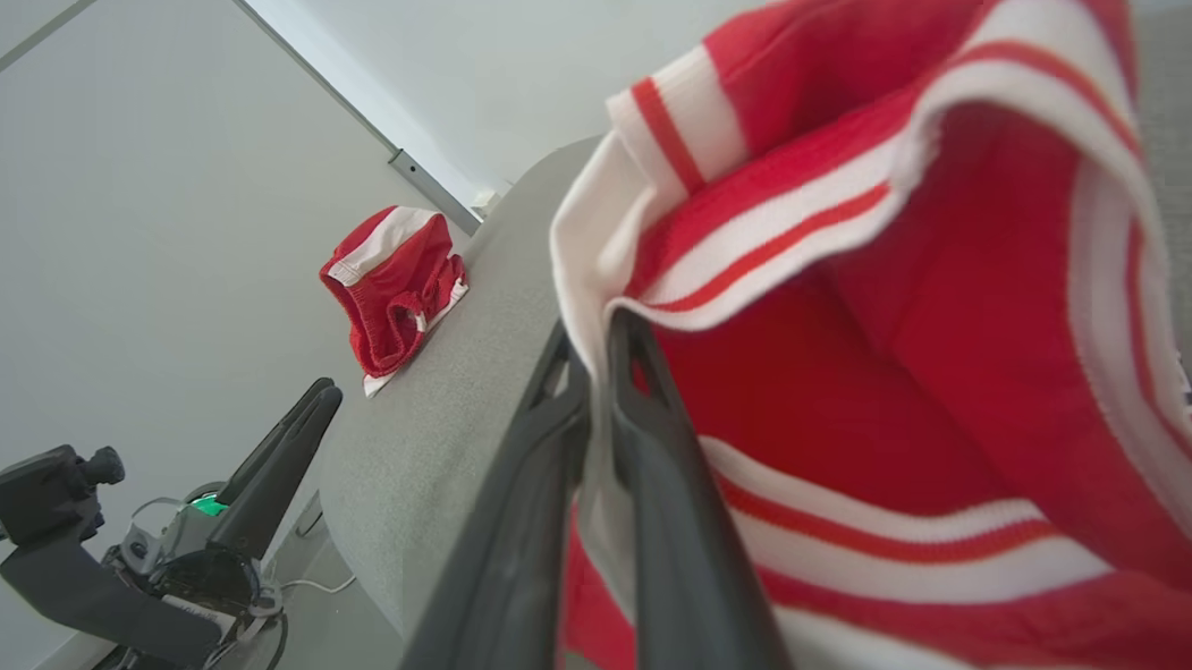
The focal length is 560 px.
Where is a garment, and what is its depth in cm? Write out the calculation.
Pixel: (390, 274)
Edge pixels: (371, 218), (421, 345)
Size in pixels = √((421 - 371)² + (345 - 218)²) = 136 px
True size ≈ 12.6 cm
Distance from the camera = focal length × true size / size in pixels = 560 × 12.6 / 136 = 51.9 cm
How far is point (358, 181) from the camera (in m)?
1.081
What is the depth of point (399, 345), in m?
0.513
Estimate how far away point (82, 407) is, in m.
0.803
